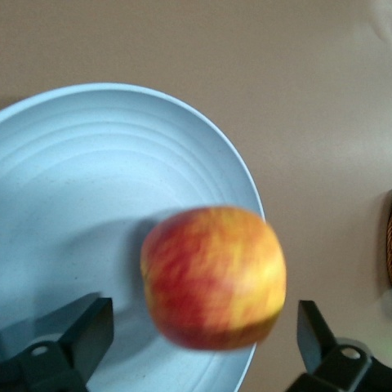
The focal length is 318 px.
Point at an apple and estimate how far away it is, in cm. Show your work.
Pixel: (211, 274)
Edge pixels: (209, 206), (218, 350)
Size in pixels = √((218 - 209)² + (350 - 206)²) = 144 px
Physical size ≈ 6.6 cm
Distance = focal length × physical size / size in pixels = 318 × 6.6 / 144 = 14.6 cm
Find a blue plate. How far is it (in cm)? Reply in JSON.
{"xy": [61, 180], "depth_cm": 14.5}
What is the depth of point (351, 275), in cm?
43.3
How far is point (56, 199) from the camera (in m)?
0.14
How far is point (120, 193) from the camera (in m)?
0.17
